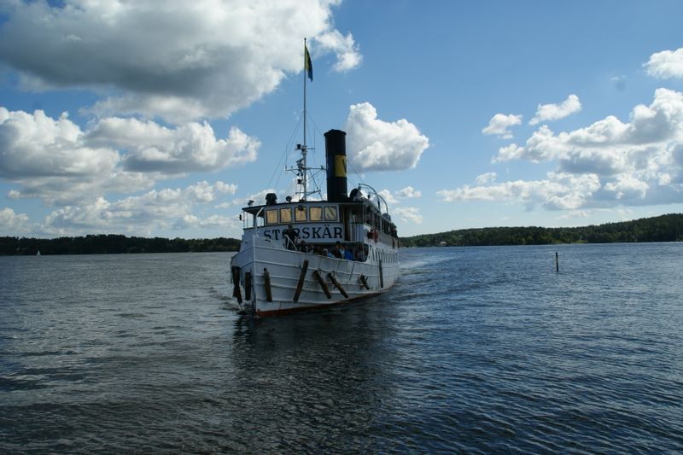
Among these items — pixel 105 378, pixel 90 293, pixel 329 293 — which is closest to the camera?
pixel 105 378

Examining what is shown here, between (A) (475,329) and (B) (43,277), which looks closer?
(A) (475,329)

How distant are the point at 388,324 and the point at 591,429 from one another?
500 inches

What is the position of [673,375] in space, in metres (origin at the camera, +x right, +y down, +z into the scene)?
(9.28, 4.13, 12.58)

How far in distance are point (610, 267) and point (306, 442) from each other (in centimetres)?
6698

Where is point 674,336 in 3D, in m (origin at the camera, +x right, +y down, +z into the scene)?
(13.01, 4.28, 17.59)

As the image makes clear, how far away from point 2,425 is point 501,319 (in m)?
19.9

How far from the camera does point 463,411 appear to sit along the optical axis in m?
9.91

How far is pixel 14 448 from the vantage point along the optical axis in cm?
835

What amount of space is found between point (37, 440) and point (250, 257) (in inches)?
497

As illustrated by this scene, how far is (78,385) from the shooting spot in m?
12.3

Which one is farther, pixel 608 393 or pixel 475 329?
pixel 475 329

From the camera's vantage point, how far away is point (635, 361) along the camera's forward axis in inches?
556

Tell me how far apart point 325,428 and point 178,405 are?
3.69 metres

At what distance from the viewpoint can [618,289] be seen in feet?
116

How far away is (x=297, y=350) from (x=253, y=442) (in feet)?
25.0

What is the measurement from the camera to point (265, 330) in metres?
19.8

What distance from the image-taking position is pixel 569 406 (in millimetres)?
10172

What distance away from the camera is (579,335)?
18.1 meters

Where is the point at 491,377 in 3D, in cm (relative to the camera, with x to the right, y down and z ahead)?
(413, 415, 1241)

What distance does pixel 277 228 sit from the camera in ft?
88.6

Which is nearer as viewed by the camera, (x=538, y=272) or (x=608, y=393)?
(x=608, y=393)

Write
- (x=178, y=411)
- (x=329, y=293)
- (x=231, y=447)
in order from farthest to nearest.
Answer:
(x=329, y=293) > (x=178, y=411) > (x=231, y=447)
